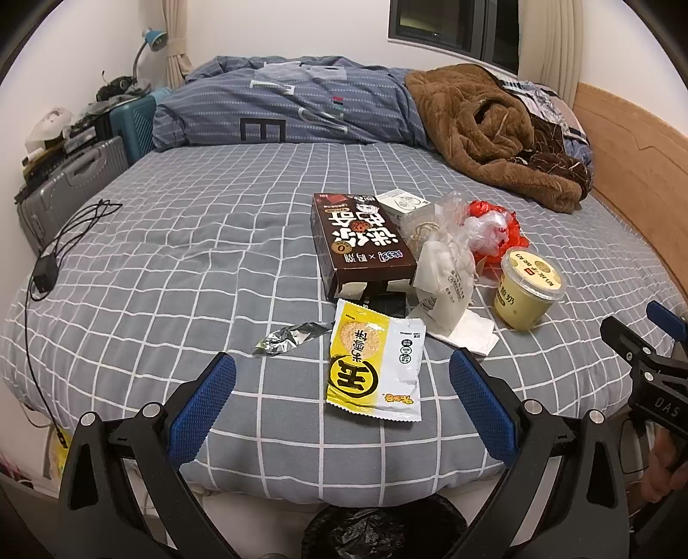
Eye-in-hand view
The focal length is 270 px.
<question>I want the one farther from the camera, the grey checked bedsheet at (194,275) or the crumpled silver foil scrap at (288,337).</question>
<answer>grey checked bedsheet</answer>
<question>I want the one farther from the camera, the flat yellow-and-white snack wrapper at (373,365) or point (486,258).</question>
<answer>point (486,258)</answer>
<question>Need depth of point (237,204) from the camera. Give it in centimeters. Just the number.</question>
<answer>41.9</answer>
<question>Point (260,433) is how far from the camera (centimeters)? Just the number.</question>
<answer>17.7</answer>
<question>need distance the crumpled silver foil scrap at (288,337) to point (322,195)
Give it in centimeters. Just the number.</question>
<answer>20.0</answer>
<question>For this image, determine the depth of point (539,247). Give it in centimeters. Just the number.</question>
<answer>39.6</answer>
